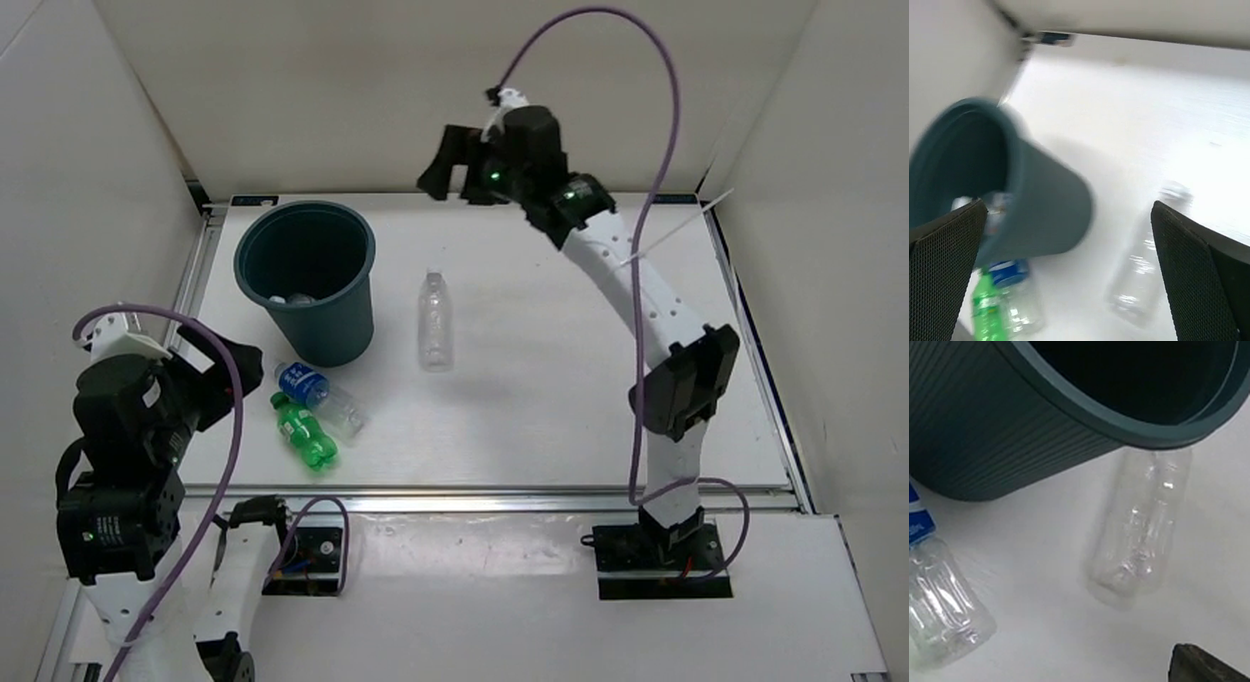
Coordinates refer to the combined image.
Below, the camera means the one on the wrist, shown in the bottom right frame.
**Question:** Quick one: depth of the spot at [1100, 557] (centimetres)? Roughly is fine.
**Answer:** Looks like 60 centimetres.

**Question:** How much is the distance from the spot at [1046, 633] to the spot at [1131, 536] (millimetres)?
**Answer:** My estimate is 151 millimetres.

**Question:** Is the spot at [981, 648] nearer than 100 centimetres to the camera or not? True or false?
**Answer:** True

